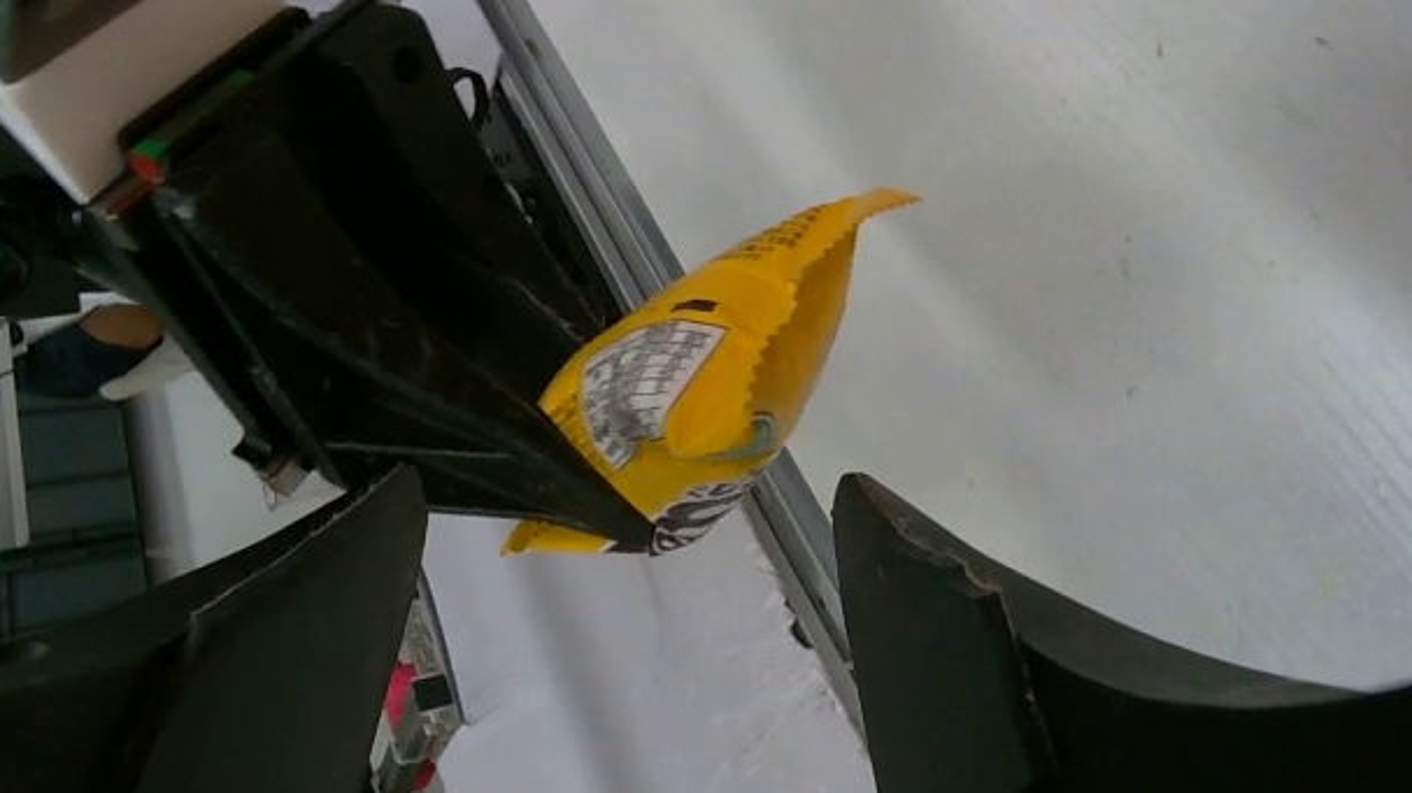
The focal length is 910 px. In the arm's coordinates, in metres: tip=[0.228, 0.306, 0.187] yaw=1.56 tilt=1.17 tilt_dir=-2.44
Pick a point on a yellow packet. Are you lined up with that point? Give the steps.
Yellow packet: pixel (685, 396)
Where the gripper would land if lowered straight down: (1180, 413)
Gap right in the picture ≈ 0.012 m (measured in the arm's xy plane; from this camera angle, the point appears left of the landing spot)
Gap up in the picture ≈ 0.016 m
Picture right, in the arm's axes = (cos(yaw), sin(yaw)) = (cos(1.56), sin(1.56)) = (0.011, 1.000)
Picture up, in the arm's axes = (-sin(yaw), cos(yaw)) = (-1.000, 0.011)
Move = gap right * picture right + gap up * picture up = 0.012 * (0.011, 1.000) + 0.016 * (-1.000, 0.011) = (-0.016, 0.012) m
Goal = tip + move = (0.228, 0.306) + (-0.016, 0.012) = (0.212, 0.318) m
Length of the move = sqrt((-0.016)^2 + 0.012^2) = 0.02000 m
Lined up (within 0.02 m)? 0.02000 >= 0.02, so no
